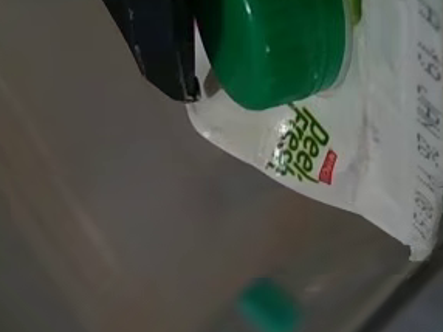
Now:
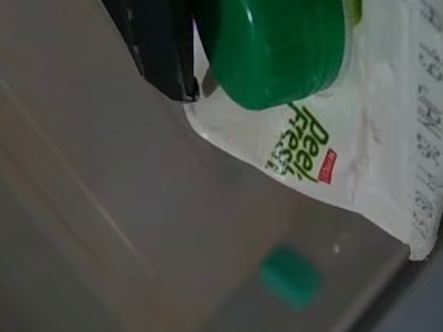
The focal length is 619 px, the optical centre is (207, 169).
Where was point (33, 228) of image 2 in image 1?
[19, 236]
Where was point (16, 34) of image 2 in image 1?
[24, 44]
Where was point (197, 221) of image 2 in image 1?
[182, 245]
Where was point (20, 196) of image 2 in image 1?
[11, 203]
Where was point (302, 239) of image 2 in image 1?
[285, 273]
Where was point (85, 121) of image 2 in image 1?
[83, 136]
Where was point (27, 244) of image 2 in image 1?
[11, 251]
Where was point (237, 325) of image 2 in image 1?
out of view
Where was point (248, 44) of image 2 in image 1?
on the gripper
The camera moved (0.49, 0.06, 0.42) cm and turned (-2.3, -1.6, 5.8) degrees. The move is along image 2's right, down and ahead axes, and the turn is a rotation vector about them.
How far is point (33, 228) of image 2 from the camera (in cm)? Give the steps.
Same point in image 1: (19, 236)
Lens distortion: small
Without the rotation = (19, 236) rotated by (2.3, 1.6, -5.8) degrees = (45, 228)
Shift in x = 45 - 33 = 12 px
Pixels from centre = 45 - 207 = -162 px
Depth = (focal length * move right - pixels from centre * move ahead) / shift = (619 * 0.49 - (-162) * 0.42) / 12 = (303.31 - (-68.04)) / 12 = 371.35 / 12 = 30.9 cm
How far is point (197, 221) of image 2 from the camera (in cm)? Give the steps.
Same point in image 1: (182, 245)
Lens distortion: small
Without the rotation = (182, 245) rotated by (2.3, 1.6, -5.8) degrees = (206, 221)
Shift in x = 206 - 197 = 9 px, too small to triangulate
Depth by eye ~ 36.0 cm
